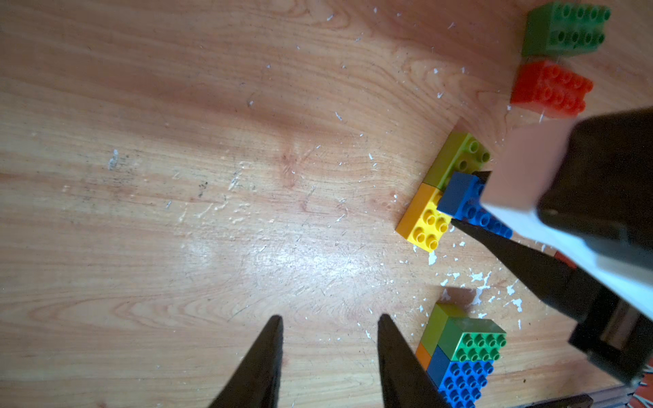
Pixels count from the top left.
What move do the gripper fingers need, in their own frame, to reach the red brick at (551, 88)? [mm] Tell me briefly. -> Shift 190 millimetres to the right, 78 millimetres up and 151 millimetres forward.
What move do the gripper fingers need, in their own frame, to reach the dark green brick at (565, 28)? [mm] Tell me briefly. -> Shift 189 millimetres to the right, 119 millimetres up and 159 millimetres forward.
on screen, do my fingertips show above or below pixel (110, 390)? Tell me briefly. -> The fingertips appear above pixel (110, 390) in the shot.
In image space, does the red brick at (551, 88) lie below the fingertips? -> No.
